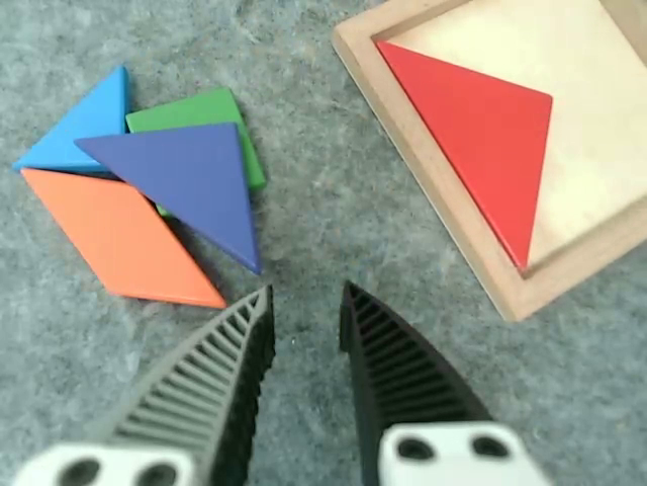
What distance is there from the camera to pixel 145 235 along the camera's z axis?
0.440 ft

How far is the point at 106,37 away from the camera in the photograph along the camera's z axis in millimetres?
153

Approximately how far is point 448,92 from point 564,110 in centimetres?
4.4

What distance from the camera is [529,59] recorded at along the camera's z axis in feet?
0.539

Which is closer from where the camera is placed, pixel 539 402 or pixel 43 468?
pixel 43 468

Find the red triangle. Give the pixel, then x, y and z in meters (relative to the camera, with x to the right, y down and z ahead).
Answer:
(479, 131), at (0.052, -0.038, 0.151)

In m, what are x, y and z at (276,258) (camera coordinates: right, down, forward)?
(-0.014, 0.004, 0.143)

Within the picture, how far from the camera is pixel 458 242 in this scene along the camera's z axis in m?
0.149

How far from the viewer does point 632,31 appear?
0.169m

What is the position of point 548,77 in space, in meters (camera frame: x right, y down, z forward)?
(0.081, -0.060, 0.163)

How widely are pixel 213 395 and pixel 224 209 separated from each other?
5.7 cm

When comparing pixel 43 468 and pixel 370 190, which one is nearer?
pixel 43 468

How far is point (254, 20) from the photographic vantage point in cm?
15.8

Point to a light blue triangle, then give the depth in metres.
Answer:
(87,127), 0.137 metres

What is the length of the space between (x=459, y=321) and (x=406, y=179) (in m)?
0.049

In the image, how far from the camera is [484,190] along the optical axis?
147mm

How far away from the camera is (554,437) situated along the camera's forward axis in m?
0.139

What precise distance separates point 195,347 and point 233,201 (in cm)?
4.5

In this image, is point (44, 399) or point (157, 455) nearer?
point (157, 455)
